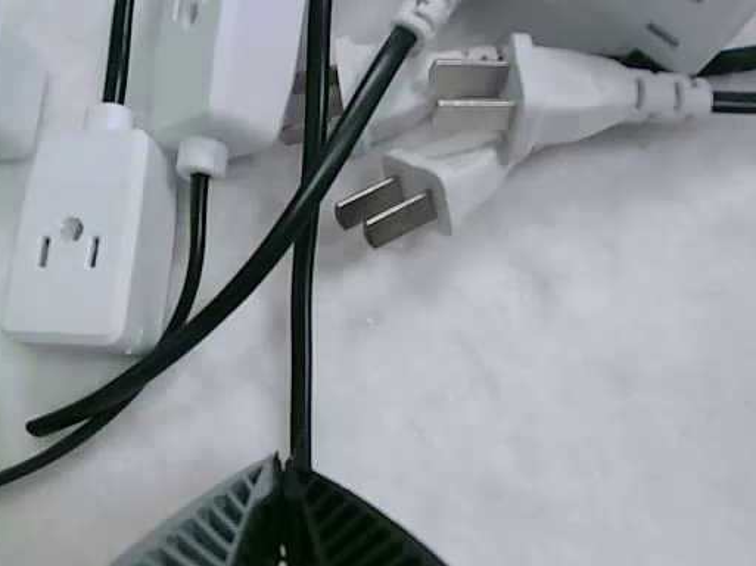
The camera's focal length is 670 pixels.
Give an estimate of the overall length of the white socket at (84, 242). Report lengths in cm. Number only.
4.9
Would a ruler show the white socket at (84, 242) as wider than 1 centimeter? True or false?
true
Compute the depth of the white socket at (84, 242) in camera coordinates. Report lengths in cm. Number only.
12.6
